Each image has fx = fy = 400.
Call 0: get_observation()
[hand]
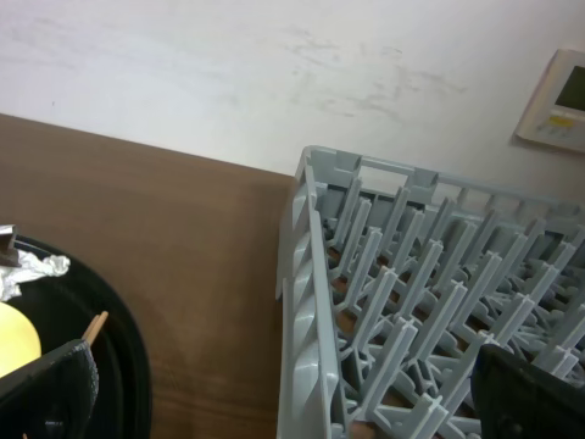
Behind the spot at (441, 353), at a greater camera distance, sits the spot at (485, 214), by 15.8 centimeters.
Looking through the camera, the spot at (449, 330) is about 37.0 centimeters away.
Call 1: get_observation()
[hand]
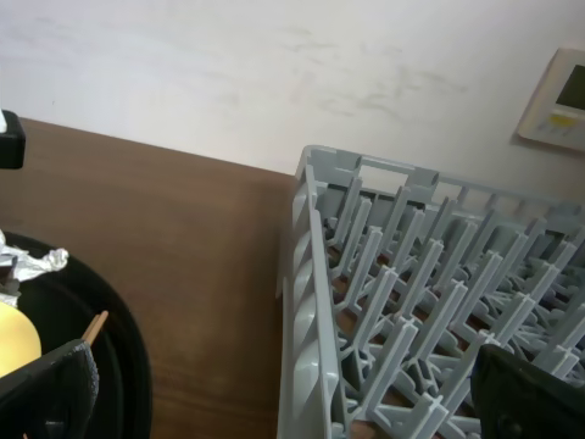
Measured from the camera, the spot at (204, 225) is 44.9 centimeters away.
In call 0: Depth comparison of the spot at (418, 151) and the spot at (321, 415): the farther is the spot at (418, 151).
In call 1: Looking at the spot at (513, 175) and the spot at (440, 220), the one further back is the spot at (513, 175).
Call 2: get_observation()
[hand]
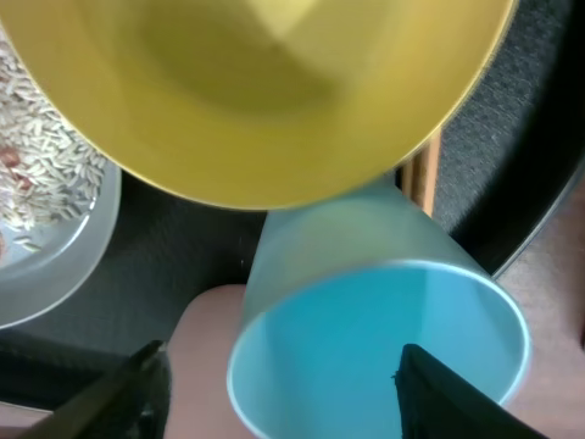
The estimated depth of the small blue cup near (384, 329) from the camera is 15.0 centimeters.
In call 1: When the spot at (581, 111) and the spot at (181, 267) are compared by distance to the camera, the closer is the spot at (181, 267).
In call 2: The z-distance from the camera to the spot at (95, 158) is 15.1 centimeters.
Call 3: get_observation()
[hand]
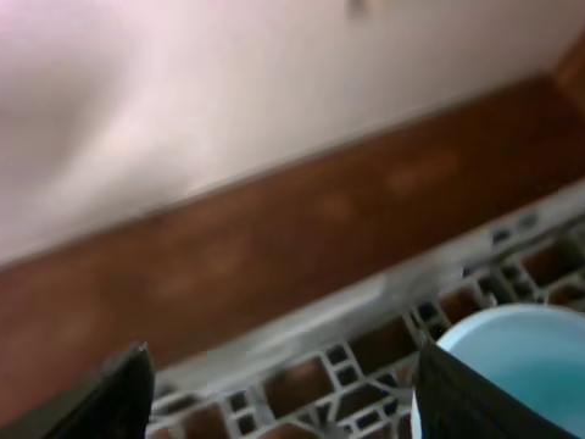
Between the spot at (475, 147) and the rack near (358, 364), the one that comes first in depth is the rack near (358, 364).
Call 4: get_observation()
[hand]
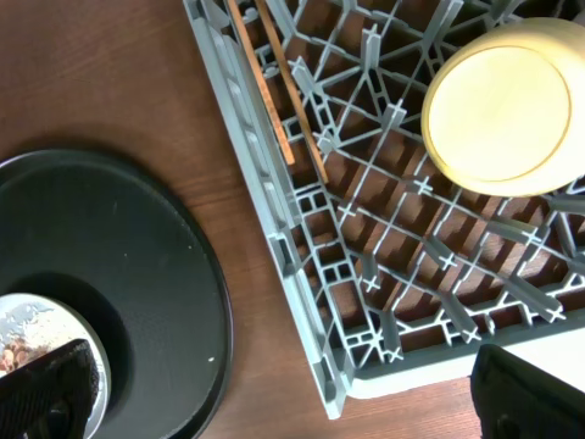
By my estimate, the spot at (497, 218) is 33.8 centimeters from the camera.
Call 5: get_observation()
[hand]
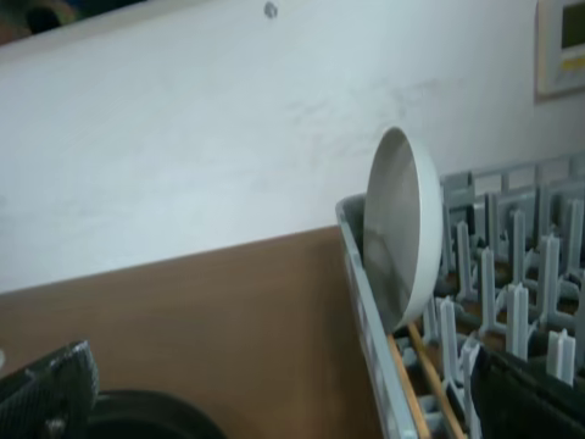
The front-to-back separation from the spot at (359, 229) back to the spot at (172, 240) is 20.4 centimeters.
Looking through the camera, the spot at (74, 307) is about 61.3 centimeters away.
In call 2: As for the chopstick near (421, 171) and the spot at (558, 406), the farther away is the spot at (558, 406).
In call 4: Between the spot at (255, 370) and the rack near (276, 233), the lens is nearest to the rack near (276, 233).
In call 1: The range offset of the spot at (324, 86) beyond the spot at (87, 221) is 15.4 centimeters.
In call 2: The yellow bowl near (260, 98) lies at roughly 14.3 centimeters from the camera.
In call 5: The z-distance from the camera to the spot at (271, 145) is 60.5 centimeters.
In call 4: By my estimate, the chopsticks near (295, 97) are 34.0 centimeters from the camera.
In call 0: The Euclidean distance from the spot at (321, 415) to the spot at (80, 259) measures 28.6 centimeters.
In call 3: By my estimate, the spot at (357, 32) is 23.2 centimeters from the camera.
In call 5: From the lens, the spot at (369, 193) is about 45.4 centimeters away.
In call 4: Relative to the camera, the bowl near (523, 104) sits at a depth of 23.5 centimeters.
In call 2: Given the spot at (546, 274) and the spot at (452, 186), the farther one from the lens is the spot at (546, 274).
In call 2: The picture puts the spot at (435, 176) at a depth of 16.7 centimeters.
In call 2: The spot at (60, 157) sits 14.9 centimeters from the camera.
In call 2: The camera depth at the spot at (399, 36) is 12.7 centimeters.
